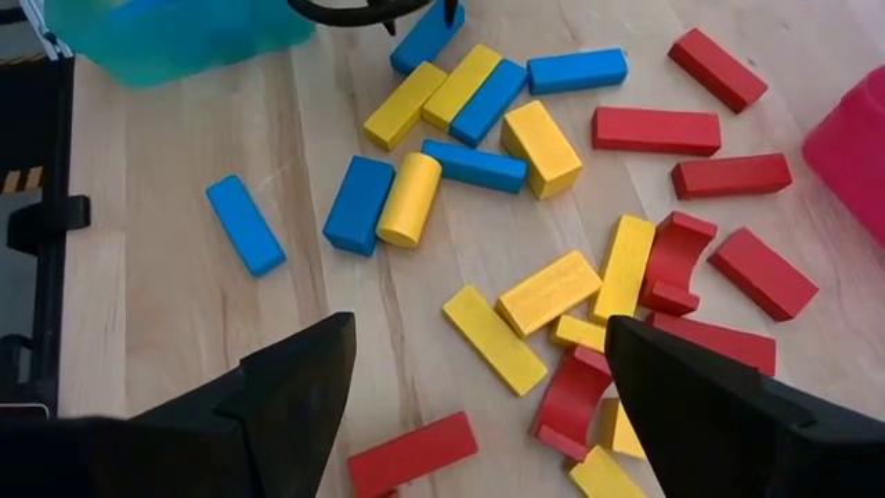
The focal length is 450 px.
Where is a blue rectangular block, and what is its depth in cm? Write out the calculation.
Position in the image: (480, 168)
Edges: (435, 158), (524, 178)
Apparent span = √((524 - 435)² + (178 - 158)²) = 91 px
True span ≈ 6.4 cm
Depth = focal length · true span / apparent span = 450 · 6.4 / 91 = 31.6 cm
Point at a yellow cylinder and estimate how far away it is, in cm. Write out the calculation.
Position in the image: (416, 181)
Edges: (394, 243), (425, 156)
Apparent span = √((425 - 394)² + (243 - 156)²) = 92 px
True span ≈ 6.5 cm
Depth = focal length · true span / apparent span = 450 · 6.5 / 92 = 31.8 cm
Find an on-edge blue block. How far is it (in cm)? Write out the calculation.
Position in the image: (582, 69)
Edges: (529, 77), (627, 65)
Apparent span = √((627 - 529)² + (77 - 65)²) = 99 px
True span ≈ 7.7 cm
Depth = focal length · true span / apparent span = 450 · 7.7 / 99 = 35.0 cm
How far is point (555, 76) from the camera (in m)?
0.348
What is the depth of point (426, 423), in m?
0.283
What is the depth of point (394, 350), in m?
0.298
